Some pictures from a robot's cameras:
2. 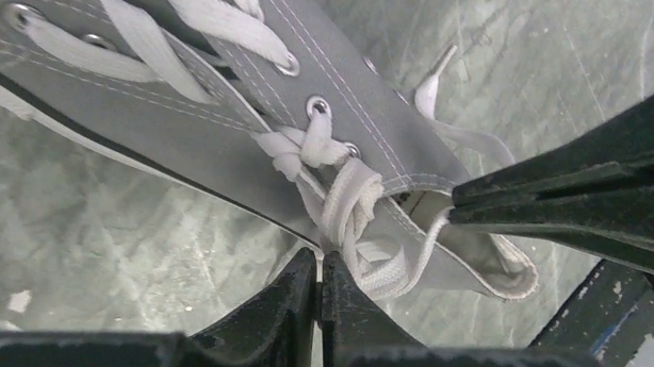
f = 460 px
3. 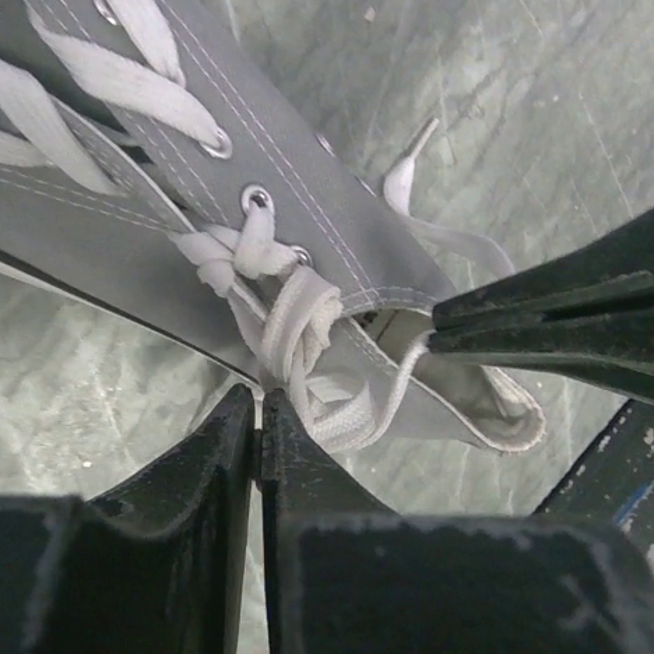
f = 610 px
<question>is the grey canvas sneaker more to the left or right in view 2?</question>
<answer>left</answer>
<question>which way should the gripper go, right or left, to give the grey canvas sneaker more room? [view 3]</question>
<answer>right</answer>
